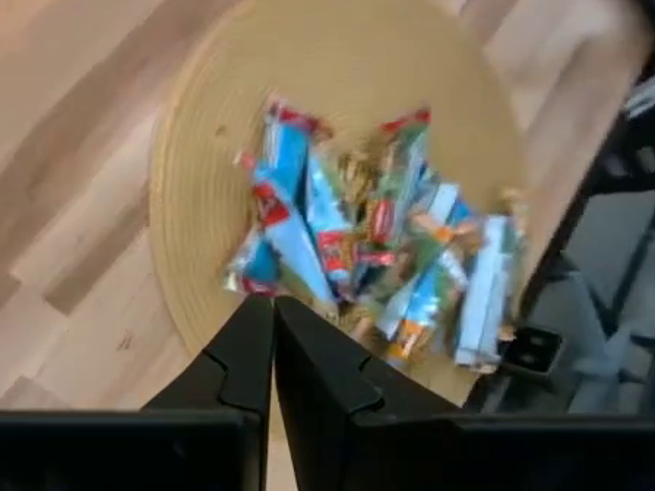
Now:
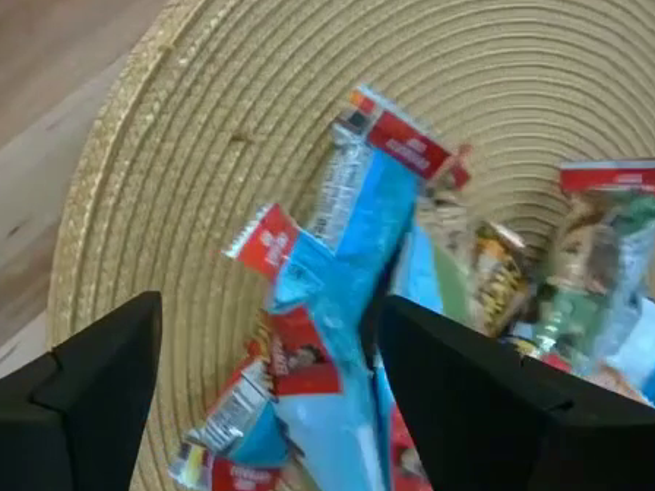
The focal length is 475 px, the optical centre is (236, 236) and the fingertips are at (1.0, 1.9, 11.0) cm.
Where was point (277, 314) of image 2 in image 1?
[256, 186]
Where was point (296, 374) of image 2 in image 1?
[270, 214]
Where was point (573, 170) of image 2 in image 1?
[386, 121]
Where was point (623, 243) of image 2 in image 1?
[408, 146]
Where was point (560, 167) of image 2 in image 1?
[376, 121]
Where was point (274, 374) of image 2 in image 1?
[261, 219]
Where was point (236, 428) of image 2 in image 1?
[248, 258]
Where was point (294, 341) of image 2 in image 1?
[266, 196]
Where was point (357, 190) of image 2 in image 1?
[279, 142]
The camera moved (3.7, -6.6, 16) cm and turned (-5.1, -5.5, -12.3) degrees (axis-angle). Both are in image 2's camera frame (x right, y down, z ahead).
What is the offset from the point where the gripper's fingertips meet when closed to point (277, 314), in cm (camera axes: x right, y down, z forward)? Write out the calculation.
Match in image 1: (256, 186)
Lens distortion: small
Corrected for the turn = (256, 186) rotated by (5.1, 5.5, 12.3) degrees = (317, 153)
Shift in y = 153 − 314 = -161 px
Pixels from centre = 153 − 236 = -83 px
Depth = (focal length × move down − pixels from centre × move ahead) ÷ shift = (475 × (-6.6) − (-83) × 16) ÷ (-161) = (-3135 − (-1328)) ÷ (-161) = -1807 ÷ (-161) = 11.2 cm
Right of the camera = (x − centre x) × depth ÷ focal length = (277 − 236) × 11.2 ÷ 475 = 1.0 cm
Down from the camera = (y − centre y) × depth ÷ focal length = (314 − 236) × 11.2 ÷ 475 = 1.8 cm
From the fingertips = (right, down, depth) − fingertips = (1.0, 1.8, 11.2) − (1.0, 1.9, 11.0) = (0.0, -0.1, 0.2) cm
If I closed now, would that point be between the fingertips? yes
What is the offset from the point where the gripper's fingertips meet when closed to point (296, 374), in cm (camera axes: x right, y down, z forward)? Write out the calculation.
Match in image 1: (270, 214)
Lens distortion: small
Corrected for the turn = (270, 214) rotated by (5.1, 5.5, 12.3) degrees = (325, 184)
Shift in y = 184 − 374 = -190 px
Pixels from centre = 184 − 236 = -52 px
Depth = (focal length × move down − pixels from centre × move ahead) ÷ shift = (475 × (-6.6) − (-52) × 16) ÷ (-190) = (-3135 − (-832)) ÷ (-190) = -2303 ÷ (-190) = 12.1 cm
Right of the camera = (x − centre x) × depth ÷ focal length = (296 − 236) × 12.1 ÷ 475 = 1.5 cm
Down from the camera = (y − centre y) × depth ÷ focal length = (374 − 236) × 12.1 ÷ 475 = 3.5 cm
From the fingertips = (right, down, depth) − fingertips = (1.5, 3.5, 12.1) − (1.0, 1.9, 11.0) = (0.5, 1.6, 1.1) cm
If I closed now, would that point be between the fingertips? no
